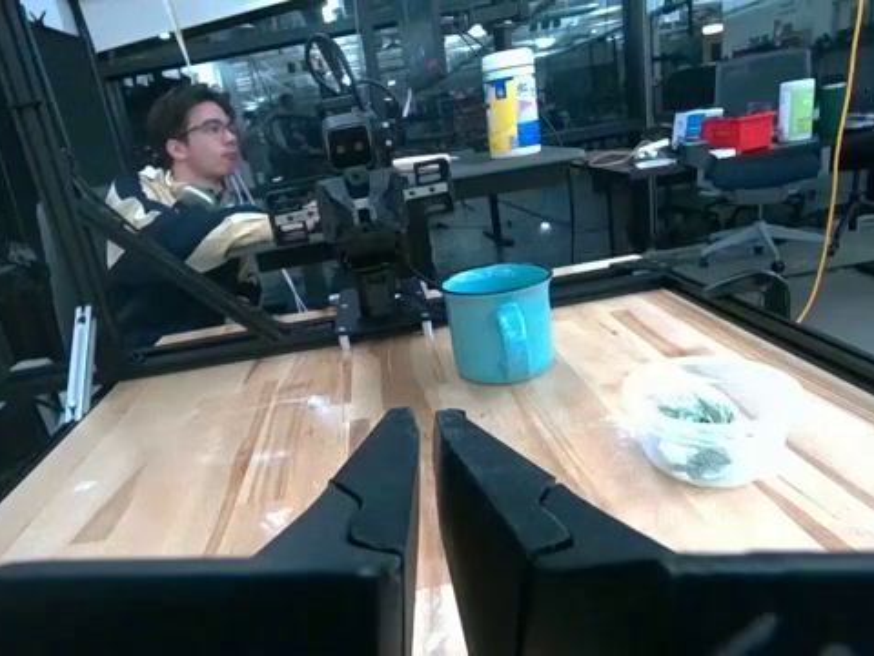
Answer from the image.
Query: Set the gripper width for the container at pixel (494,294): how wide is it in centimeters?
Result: roughly 10 centimetres
